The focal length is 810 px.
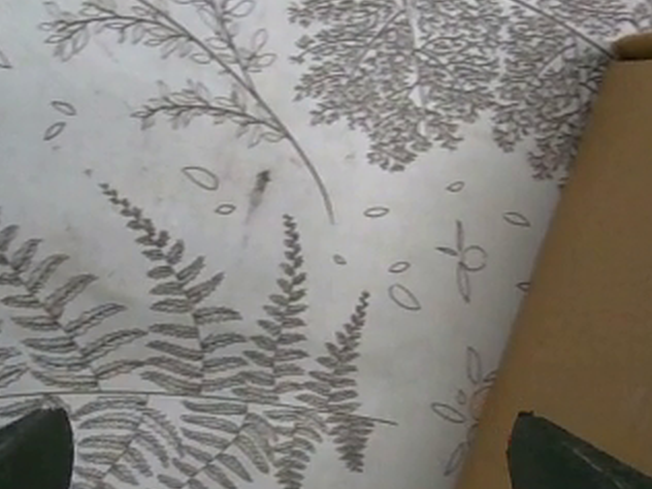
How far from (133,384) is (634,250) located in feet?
0.391

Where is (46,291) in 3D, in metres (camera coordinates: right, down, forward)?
(-0.065, 0.011, 0.186)

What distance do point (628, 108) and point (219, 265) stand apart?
0.103 metres

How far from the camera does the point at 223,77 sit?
0.188 meters

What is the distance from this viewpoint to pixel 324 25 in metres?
0.192

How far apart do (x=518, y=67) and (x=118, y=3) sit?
0.096m

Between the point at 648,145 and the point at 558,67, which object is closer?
the point at 648,145

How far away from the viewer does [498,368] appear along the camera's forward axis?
21.9cm

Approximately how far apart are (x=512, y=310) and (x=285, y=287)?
6.2 centimetres

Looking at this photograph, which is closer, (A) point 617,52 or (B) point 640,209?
(B) point 640,209

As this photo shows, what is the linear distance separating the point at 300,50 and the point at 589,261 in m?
0.083

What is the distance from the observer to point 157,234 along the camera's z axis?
19.0 cm

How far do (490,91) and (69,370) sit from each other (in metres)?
0.122

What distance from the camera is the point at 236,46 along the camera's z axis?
0.616 ft

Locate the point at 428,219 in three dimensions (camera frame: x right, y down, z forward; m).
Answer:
(0.025, -0.006, 0.206)

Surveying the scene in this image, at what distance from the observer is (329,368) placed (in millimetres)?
206

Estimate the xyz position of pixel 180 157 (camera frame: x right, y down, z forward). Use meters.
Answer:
(-0.034, -0.020, 0.189)

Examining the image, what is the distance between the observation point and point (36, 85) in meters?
0.178

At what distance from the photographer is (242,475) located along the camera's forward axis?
0.674 ft

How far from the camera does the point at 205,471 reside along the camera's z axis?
0.665 ft

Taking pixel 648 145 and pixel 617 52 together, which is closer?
pixel 648 145
